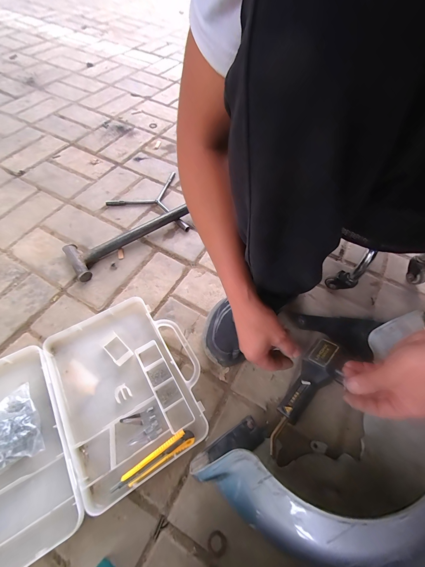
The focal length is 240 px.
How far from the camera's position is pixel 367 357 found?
1.484 ft

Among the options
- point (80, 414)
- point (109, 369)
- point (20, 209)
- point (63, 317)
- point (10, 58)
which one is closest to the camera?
point (80, 414)

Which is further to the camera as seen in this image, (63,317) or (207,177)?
(63,317)

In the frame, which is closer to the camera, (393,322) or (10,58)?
(393,322)

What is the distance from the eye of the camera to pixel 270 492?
0.264m

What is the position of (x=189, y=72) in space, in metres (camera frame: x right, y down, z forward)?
(-0.026, -0.233, 0.267)

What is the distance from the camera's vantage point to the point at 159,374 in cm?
42.3

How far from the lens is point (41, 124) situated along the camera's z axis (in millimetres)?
809

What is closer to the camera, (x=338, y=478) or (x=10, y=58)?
(x=338, y=478)

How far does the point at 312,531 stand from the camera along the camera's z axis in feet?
0.830

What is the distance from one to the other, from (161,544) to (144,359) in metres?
0.253

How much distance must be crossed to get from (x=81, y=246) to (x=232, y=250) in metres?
0.432

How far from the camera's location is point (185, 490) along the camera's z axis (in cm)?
36.0

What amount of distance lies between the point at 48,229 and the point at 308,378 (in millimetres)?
664

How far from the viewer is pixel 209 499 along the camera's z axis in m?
0.354

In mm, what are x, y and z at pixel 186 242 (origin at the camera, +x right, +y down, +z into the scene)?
(-66, -104, 608)

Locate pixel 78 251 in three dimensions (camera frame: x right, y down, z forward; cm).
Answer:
(-31.4, -7.6, 56.6)

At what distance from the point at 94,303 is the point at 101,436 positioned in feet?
0.806

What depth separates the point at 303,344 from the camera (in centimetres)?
48.0

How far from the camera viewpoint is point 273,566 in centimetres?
32.2

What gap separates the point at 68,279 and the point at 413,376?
0.610 meters

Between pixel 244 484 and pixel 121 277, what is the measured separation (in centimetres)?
43.8

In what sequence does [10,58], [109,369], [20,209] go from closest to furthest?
[109,369] → [20,209] → [10,58]
